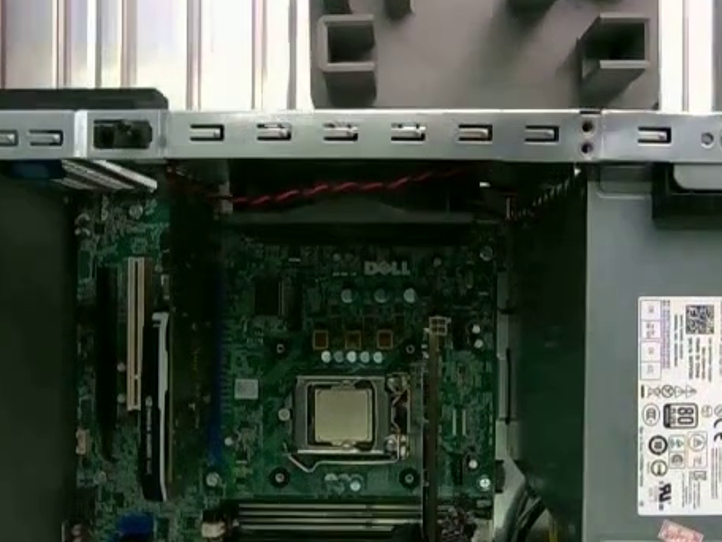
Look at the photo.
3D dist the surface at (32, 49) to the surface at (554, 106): 0.315 m
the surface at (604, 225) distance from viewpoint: 0.218 m
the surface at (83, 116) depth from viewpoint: 0.214 m
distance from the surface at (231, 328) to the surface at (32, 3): 0.231 m
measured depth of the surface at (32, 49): 0.391 m
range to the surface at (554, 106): 0.372 m
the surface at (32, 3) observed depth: 0.392 m
